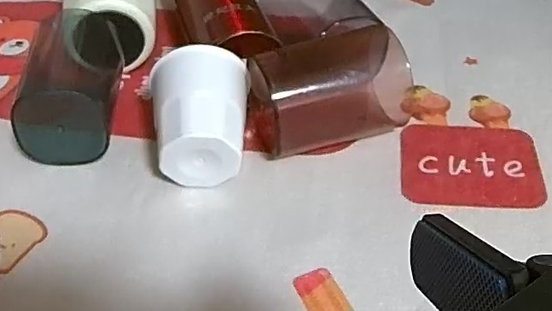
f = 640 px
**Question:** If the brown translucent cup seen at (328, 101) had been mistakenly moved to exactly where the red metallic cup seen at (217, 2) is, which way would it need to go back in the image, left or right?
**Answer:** right

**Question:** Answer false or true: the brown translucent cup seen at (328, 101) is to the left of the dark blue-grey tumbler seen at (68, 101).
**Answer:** false

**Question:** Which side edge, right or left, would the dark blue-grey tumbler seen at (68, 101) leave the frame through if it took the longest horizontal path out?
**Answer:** right

